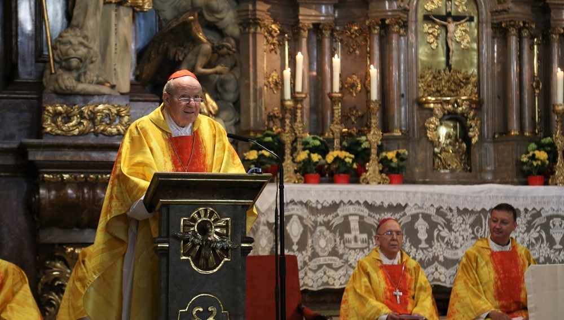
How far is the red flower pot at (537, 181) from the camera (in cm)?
1937.5
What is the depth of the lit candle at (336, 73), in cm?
1787.5
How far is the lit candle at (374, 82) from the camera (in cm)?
1832.8
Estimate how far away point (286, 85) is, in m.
17.62
